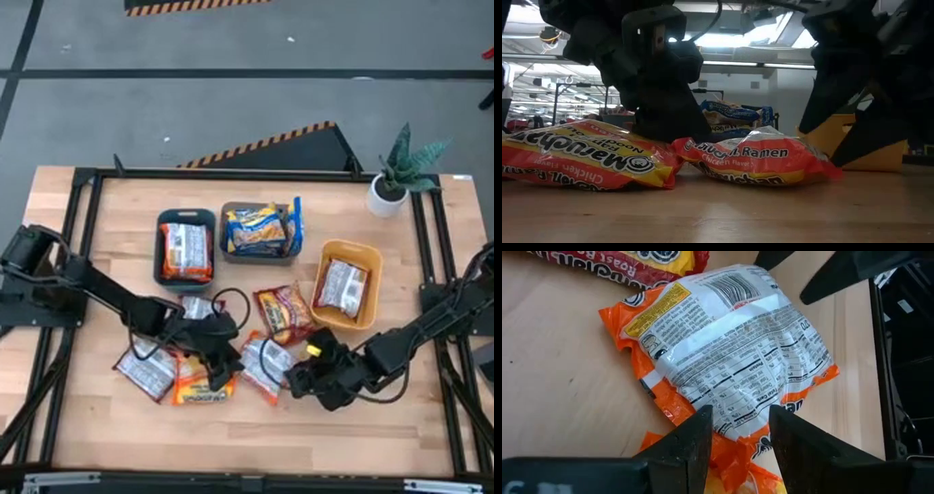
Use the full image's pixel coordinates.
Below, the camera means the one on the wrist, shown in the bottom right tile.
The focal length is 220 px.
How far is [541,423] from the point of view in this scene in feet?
0.299

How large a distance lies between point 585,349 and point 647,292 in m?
0.043

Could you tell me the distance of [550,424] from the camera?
9.3 cm

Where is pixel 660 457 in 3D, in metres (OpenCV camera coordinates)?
(-0.016, 0.022, 0.057)

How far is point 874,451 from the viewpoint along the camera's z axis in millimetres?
216

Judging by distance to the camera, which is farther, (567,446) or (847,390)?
(847,390)

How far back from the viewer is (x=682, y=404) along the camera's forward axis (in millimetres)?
113

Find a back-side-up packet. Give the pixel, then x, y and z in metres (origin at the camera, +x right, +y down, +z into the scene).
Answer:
[731, 366], at (0.006, -0.004, 0.112)

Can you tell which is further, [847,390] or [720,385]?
[847,390]

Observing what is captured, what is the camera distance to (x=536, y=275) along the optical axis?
0.105 metres

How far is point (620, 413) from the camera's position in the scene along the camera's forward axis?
10.8cm

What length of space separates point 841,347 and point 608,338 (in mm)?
223

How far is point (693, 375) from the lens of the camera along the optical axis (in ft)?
0.361

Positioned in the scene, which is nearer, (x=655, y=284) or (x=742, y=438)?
(x=742, y=438)

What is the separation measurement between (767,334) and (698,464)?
81 millimetres

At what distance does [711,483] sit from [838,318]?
0.228 m

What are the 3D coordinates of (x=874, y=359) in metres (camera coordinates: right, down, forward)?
(0.191, -0.019, 0.267)

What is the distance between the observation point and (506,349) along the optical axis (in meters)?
0.092
